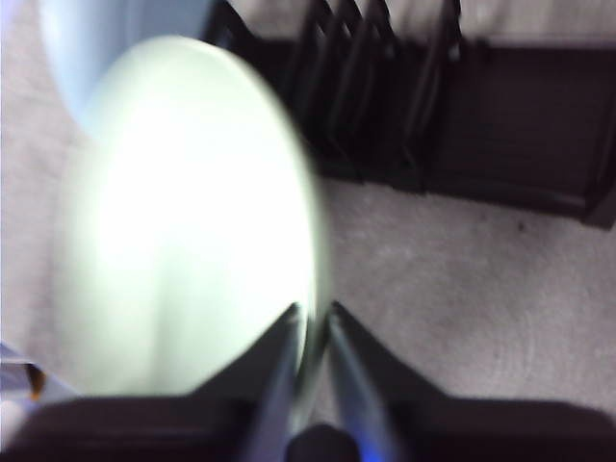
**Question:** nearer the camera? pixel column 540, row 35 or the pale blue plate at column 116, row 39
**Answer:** the pale blue plate at column 116, row 39

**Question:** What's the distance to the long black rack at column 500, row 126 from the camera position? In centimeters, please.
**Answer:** 30.6 cm

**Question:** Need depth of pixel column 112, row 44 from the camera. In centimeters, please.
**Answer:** 25.7 cm

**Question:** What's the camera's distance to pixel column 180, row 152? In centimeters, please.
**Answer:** 19.7 cm

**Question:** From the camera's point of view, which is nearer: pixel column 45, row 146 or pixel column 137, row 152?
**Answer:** pixel column 137, row 152

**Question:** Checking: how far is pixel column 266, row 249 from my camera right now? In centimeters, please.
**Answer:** 16.6 cm

